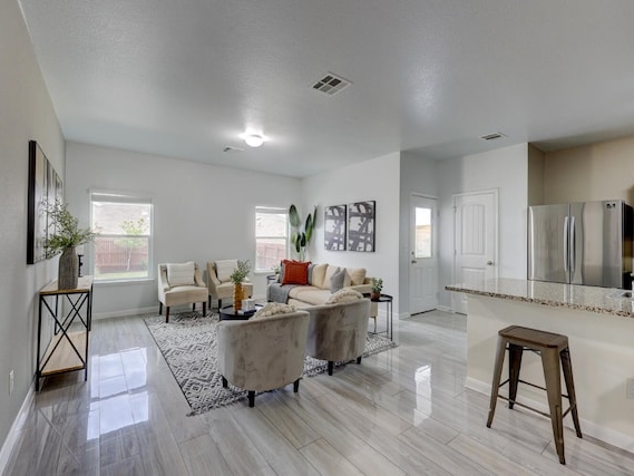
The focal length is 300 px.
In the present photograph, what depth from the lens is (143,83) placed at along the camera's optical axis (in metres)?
2.68

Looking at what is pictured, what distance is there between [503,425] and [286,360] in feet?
5.24

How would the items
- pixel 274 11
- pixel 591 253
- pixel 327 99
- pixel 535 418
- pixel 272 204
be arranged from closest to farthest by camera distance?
pixel 274 11 < pixel 535 418 < pixel 327 99 < pixel 591 253 < pixel 272 204

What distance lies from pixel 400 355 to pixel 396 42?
301 centimetres

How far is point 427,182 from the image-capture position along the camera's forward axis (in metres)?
5.47

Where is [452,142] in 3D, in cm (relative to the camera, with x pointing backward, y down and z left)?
(-449, -138, -194)

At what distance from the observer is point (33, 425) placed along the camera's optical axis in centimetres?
199

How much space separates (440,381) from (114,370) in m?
3.10

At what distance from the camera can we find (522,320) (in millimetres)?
2465

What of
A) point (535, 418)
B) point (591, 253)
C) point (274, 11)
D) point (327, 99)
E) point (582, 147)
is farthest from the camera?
point (582, 147)

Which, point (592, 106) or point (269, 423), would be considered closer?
point (269, 423)

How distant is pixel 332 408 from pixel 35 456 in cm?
190

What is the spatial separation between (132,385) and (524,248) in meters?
5.18

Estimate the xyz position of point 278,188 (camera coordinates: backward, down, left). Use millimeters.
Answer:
(-6625, -1076, 875)

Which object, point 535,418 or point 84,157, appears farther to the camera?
point 84,157

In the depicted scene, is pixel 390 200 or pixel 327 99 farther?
pixel 390 200

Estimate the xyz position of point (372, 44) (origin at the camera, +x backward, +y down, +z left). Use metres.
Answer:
(-2.21, -1.39, -0.39)

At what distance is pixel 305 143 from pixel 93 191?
132 inches

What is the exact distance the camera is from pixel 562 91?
297 cm

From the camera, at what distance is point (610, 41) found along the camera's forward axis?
2237 mm

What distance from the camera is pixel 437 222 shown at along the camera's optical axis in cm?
564

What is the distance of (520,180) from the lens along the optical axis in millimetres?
4623

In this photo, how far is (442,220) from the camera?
5.60 metres
